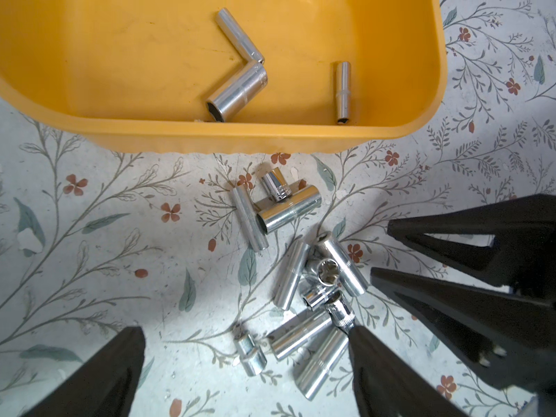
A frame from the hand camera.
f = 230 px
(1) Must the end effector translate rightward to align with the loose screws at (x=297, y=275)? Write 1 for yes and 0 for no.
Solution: 1
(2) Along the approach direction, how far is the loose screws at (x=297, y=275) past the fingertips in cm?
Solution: roughly 7 centimeters
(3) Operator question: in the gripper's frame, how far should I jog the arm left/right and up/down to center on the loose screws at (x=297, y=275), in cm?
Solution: 3 centimeters to the right, then 3 centimeters down
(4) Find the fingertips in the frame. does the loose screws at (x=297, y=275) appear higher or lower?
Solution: higher
